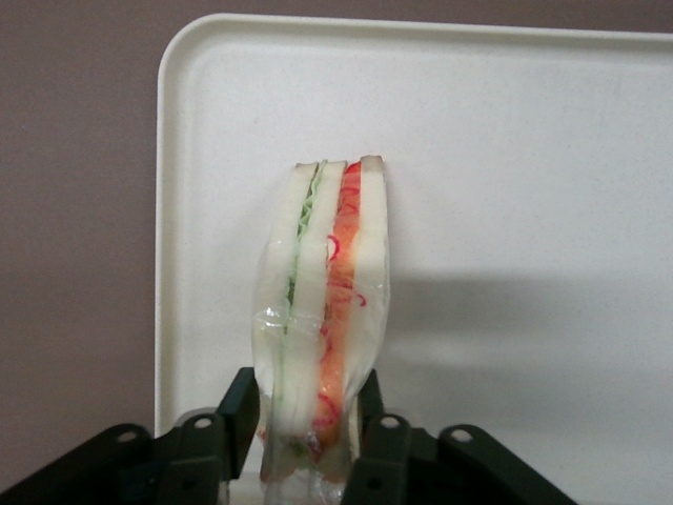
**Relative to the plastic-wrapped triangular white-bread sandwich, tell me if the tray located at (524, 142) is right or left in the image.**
Right

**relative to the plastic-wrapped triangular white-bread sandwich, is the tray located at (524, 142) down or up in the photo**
Up

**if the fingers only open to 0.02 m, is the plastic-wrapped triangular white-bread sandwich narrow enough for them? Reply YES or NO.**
NO

